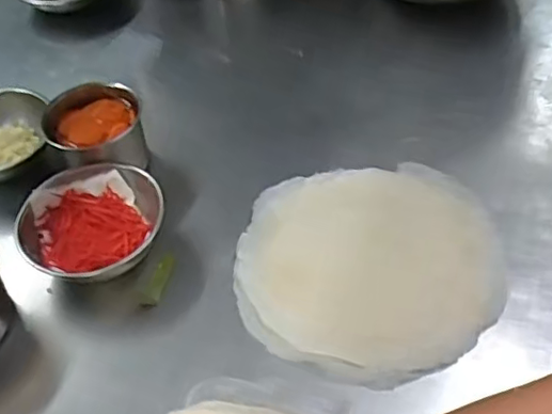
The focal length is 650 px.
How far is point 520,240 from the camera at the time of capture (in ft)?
2.34

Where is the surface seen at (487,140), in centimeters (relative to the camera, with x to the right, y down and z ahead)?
(26.0, -8.2, 82.1)

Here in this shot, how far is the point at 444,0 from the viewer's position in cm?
94.8

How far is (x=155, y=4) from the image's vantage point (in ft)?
3.51

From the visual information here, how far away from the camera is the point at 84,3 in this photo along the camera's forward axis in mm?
1024

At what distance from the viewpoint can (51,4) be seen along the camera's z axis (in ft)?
3.32

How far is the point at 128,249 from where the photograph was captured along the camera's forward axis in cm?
70.0

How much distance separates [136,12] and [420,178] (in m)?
0.57

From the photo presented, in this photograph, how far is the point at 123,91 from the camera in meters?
0.80

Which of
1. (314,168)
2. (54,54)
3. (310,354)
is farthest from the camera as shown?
(54,54)

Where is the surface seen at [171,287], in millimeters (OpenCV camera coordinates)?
(-113, 87, 700)

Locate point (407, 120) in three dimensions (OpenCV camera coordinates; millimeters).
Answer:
(169, -113, 855)

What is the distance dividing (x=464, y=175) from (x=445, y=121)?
108 millimetres

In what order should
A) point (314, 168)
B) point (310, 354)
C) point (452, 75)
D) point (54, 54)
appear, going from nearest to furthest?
point (310, 354), point (314, 168), point (452, 75), point (54, 54)

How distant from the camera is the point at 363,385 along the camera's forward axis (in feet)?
2.00

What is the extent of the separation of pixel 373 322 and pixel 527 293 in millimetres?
161

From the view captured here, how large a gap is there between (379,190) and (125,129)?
30.7cm

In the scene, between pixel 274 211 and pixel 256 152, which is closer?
pixel 274 211

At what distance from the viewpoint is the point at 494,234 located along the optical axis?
723 mm

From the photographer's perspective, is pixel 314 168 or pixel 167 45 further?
pixel 167 45

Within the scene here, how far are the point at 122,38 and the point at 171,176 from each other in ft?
1.10

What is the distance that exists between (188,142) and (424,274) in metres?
0.35

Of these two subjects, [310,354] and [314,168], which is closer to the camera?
[310,354]
